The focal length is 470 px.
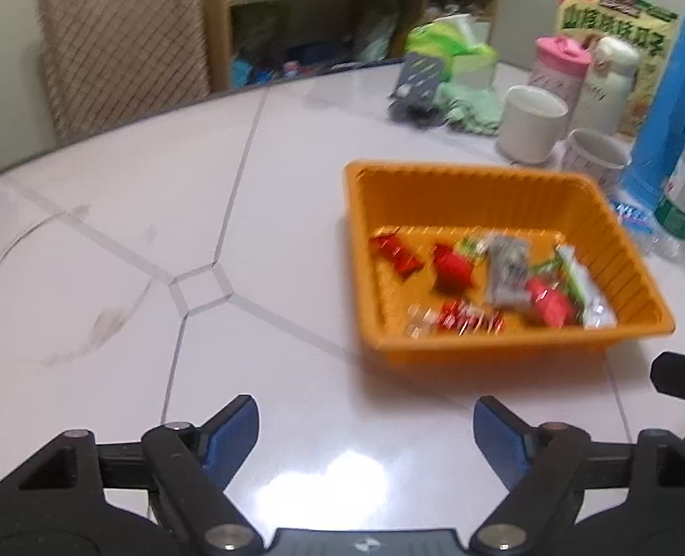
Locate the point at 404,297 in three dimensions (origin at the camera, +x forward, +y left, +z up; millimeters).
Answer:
(416, -55, -17)

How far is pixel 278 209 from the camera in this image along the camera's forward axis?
49.3 centimetres

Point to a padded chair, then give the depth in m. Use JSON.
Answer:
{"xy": [123, 33], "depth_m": 0.972}

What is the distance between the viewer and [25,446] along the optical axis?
0.297m

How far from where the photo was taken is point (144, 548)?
0.176ft

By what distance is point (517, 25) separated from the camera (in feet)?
4.144

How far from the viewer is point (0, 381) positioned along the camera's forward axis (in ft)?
1.088

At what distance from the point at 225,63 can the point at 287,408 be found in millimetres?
970

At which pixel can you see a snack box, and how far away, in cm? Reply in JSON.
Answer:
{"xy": [618, 29], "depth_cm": 56.0}

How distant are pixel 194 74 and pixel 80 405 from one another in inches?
41.72

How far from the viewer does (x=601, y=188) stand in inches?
19.84

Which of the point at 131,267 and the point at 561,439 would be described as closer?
the point at 561,439

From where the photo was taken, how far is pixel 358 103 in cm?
66.7

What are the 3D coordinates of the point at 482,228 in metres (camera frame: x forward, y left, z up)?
(0.482, -0.149, 0.053)

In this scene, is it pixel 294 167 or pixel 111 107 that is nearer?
pixel 294 167

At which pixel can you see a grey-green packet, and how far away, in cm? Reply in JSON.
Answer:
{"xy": [510, 266], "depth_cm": 41.1}

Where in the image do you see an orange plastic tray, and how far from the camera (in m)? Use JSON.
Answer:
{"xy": [477, 183], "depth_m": 0.451}

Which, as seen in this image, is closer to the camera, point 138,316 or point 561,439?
point 561,439

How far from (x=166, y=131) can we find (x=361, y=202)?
0.352 m

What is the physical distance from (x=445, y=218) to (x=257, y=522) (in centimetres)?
34.1

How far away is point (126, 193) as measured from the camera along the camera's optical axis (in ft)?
1.656
